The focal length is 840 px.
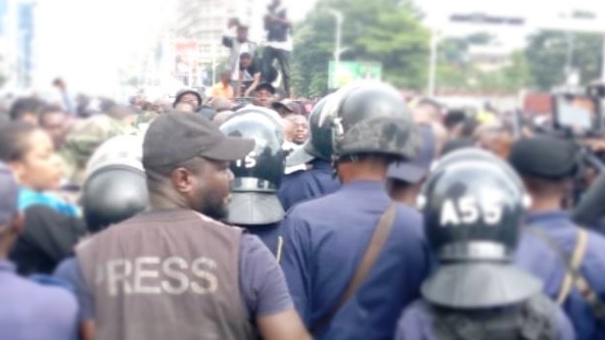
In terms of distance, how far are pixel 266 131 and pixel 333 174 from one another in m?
0.38

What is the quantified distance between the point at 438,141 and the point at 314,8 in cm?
486

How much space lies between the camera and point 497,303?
2.23m

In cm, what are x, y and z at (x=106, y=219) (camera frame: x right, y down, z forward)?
(-41, 10, 172)

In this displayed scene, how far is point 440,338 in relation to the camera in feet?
7.65

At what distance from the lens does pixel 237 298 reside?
168 cm

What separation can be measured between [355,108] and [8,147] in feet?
7.32

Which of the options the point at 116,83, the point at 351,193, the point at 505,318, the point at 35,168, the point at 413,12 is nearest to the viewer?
the point at 116,83

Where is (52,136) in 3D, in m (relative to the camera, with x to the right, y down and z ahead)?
(-1.74, -0.23, 5.75)

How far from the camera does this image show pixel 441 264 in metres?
2.29

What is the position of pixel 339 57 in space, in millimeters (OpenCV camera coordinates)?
(57, -178, 1336)

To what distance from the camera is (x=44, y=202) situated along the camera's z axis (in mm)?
3082

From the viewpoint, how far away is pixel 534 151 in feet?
11.0

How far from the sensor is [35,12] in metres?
2.81

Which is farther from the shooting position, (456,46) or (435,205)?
(456,46)

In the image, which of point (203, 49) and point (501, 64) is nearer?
point (203, 49)

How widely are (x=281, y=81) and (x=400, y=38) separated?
3147cm

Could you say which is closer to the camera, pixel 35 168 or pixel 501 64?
pixel 35 168

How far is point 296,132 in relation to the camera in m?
1.36

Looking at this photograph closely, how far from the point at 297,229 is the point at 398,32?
3332 centimetres

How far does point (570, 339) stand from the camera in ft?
8.08

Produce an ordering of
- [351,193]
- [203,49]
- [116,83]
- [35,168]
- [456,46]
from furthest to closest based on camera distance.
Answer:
[456,46] > [35,168] > [351,193] > [116,83] > [203,49]

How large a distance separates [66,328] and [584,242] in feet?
6.56
